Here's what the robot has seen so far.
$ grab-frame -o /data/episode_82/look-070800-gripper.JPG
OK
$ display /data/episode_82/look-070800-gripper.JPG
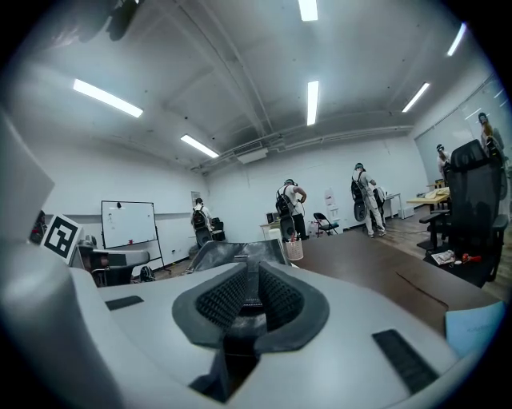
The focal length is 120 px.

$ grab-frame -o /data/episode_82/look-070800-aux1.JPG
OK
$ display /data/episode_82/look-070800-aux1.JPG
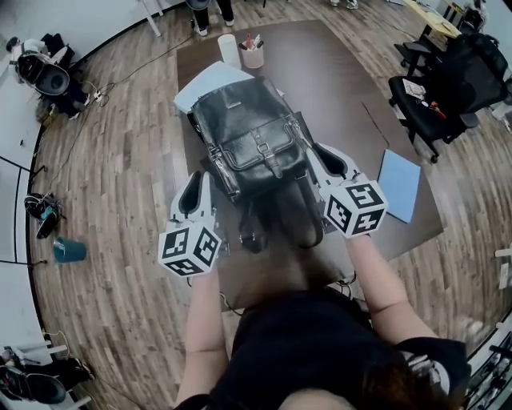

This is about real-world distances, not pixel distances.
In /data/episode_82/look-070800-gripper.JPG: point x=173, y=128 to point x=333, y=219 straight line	4.93 metres
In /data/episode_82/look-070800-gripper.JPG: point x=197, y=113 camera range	2.26 metres
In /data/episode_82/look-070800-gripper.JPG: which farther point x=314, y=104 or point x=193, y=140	Point x=193, y=140
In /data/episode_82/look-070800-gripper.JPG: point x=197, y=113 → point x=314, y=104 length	2.49 metres
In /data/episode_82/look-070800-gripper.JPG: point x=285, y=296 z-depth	0.10 metres
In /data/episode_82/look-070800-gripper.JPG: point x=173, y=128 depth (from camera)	2.39 metres
